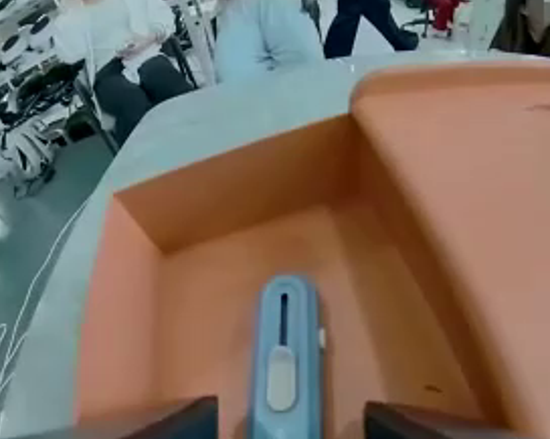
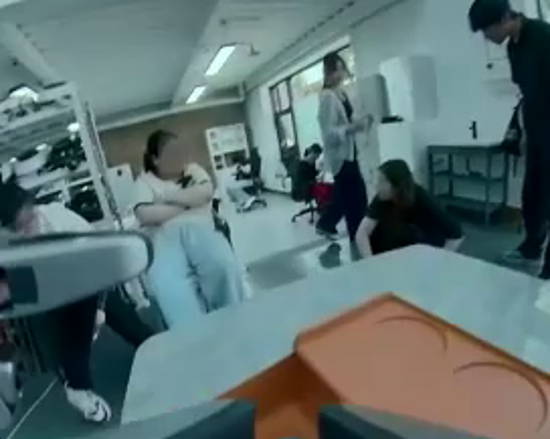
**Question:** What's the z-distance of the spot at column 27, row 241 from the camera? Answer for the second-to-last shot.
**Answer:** I'd say 1.63 m.

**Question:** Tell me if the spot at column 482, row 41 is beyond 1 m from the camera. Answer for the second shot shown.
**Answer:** yes

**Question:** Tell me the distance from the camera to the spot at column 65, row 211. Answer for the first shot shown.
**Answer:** Its depth is about 1.73 m.

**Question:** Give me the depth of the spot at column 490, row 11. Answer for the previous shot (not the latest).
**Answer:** I'd say 2.37 m.

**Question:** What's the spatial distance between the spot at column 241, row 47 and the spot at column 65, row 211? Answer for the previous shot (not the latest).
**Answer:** It comes to 1.44 m.

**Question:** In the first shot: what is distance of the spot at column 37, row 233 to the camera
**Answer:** I'd estimate 1.66 m.

